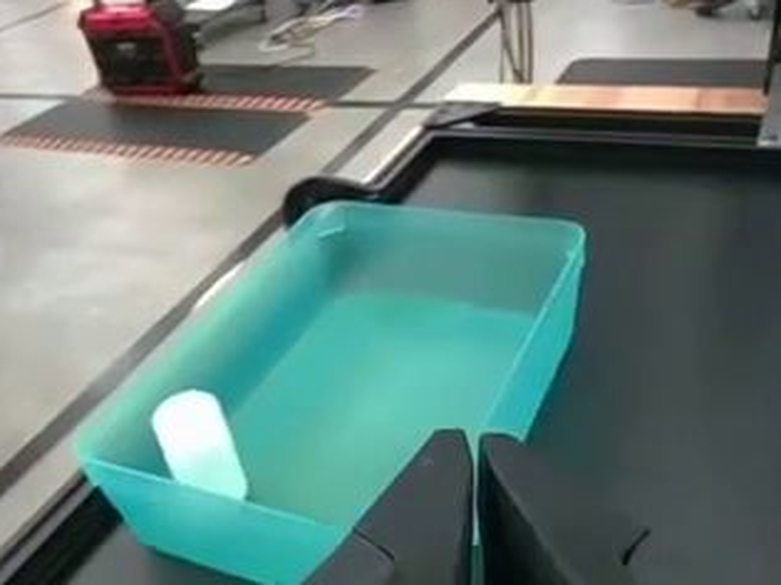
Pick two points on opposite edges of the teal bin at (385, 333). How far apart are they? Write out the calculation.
True size ~ 28.3 cm
Opposite edges: (153, 547), (541, 218)
Size in the image = sqrt((541 - 153)**2 + (547 - 218)**2) = 509 px
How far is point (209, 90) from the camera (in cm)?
351.5
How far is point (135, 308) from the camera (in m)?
2.175
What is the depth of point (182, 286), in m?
2.236
